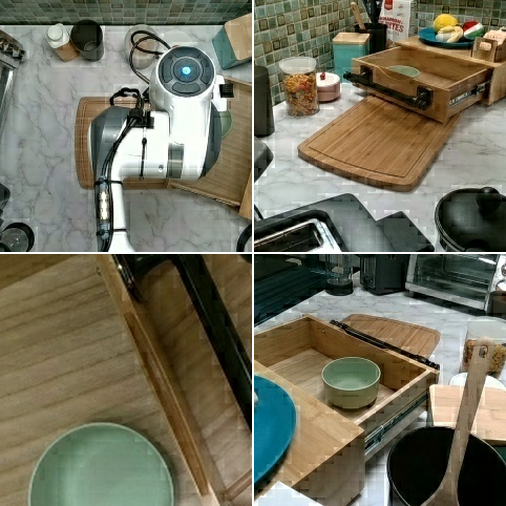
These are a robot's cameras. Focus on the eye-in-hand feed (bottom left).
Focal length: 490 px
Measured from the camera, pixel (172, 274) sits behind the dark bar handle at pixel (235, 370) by 9.5 centimetres.
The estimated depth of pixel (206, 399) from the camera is 42.9 centimetres.
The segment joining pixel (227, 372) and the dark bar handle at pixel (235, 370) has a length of 0.7 centimetres.
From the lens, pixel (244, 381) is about 35.4 centimetres away.
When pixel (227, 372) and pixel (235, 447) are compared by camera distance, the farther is pixel (235, 447).
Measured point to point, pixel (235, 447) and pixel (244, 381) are 8.8 centimetres apart.
